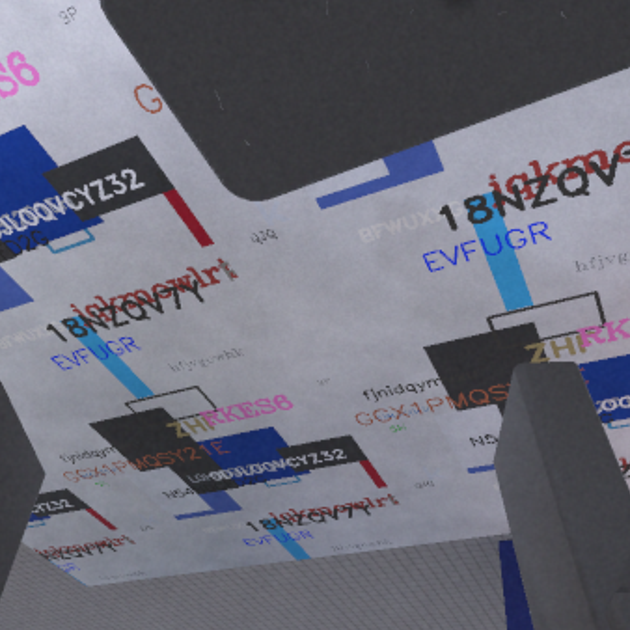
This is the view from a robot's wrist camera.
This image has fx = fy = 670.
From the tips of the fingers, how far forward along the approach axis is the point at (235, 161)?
0.101 m.
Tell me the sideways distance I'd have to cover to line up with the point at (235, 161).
Left by 0.015 m.
